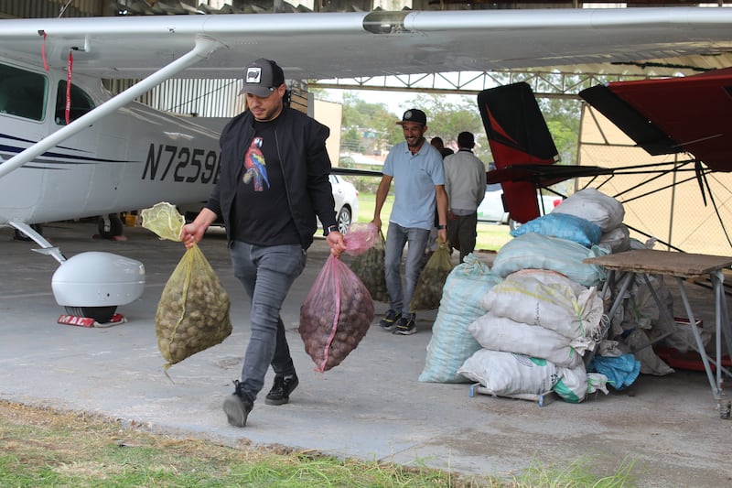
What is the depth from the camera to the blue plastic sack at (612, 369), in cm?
534.0
